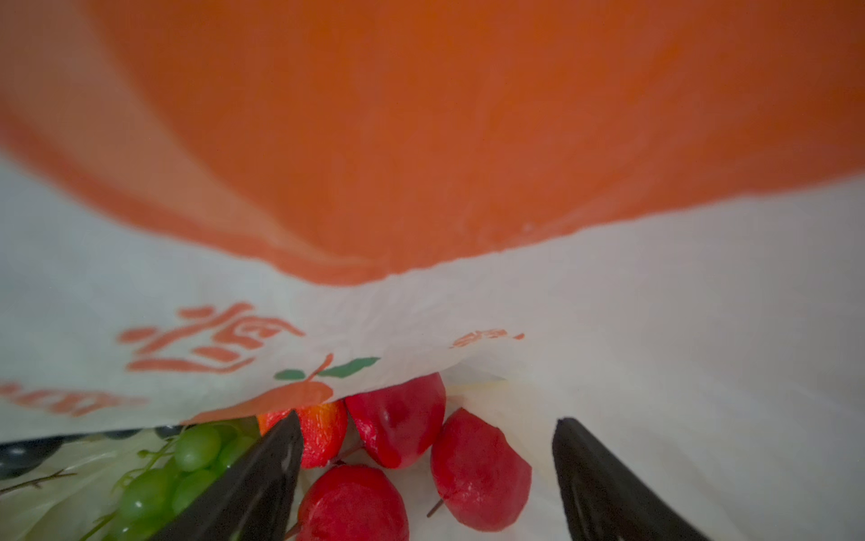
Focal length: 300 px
I want to know the distance between the gripper fingertips and the red fruit at (482, 476). [millimetres] Just the number.

115

